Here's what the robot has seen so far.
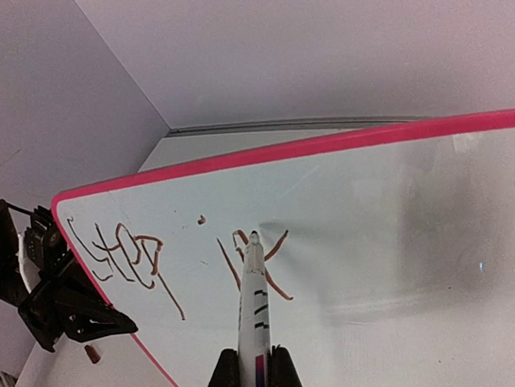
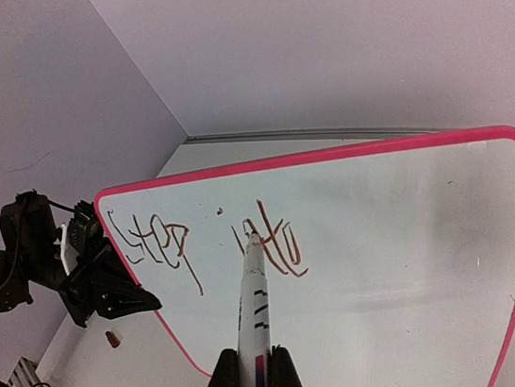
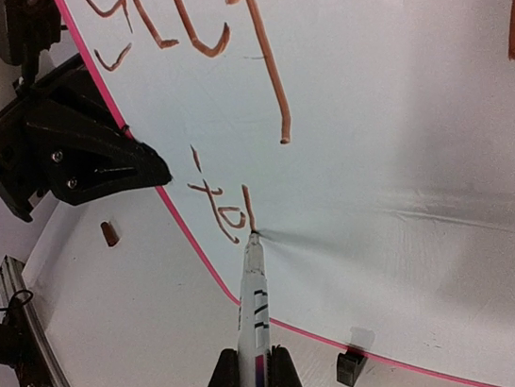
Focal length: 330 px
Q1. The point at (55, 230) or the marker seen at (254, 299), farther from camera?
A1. the point at (55, 230)

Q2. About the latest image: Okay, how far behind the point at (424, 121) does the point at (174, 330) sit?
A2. 218 millimetres

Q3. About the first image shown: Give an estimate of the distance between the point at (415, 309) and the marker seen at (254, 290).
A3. 94 millimetres

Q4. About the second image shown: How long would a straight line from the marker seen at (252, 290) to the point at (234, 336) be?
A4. 213 millimetres

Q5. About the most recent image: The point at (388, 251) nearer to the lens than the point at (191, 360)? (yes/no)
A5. yes

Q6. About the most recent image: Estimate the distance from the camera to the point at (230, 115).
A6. 104 millimetres

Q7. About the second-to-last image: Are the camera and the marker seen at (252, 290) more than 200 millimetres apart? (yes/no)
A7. no

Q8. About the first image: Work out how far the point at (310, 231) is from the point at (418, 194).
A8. 51 millimetres

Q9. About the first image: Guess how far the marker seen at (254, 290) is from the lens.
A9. 114 millimetres

